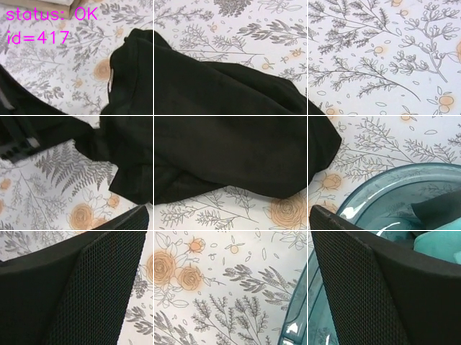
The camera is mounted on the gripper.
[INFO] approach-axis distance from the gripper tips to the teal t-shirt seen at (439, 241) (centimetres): 0.6
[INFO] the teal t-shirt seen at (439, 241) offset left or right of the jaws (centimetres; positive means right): 14.0
